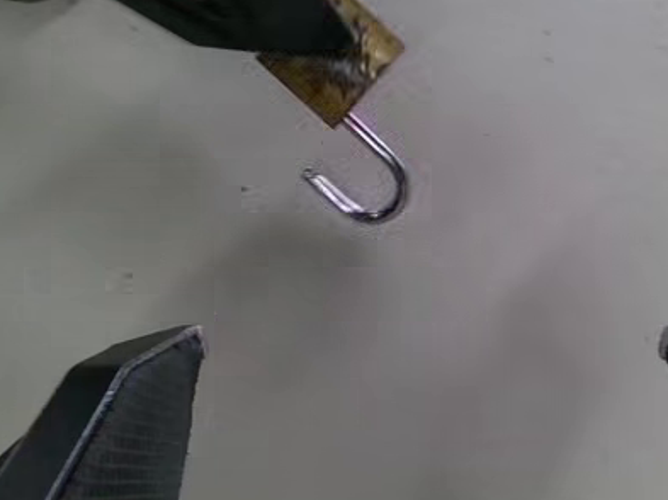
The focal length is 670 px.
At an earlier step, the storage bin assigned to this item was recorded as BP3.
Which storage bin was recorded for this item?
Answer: BP3
Camera distance of the point at <116, 397>? Give it in cm.
Answer: 7.3 cm
Find the depth of the padlock at <332, 63>. Give it in cm.
Answer: 12.6 cm
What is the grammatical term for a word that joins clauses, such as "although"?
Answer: A conjunction
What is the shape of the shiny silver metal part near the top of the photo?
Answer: Curved, like a hook
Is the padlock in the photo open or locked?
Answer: Open
The point at <119, 373> vs the point at <480, 254>: is the first one farther from the camera? Yes or no?
Answer: no
So which is further, the point at <260, 41> or the point at <429, 340>?
Answer: the point at <429, 340>
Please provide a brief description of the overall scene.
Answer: A padlock with a brass-coloured body and a silver shackle is seen against a plain grey surface. Dark gripper fingers extend into the view, one of them partly covering the body of the padlock. Soft shadows fall across the surface.
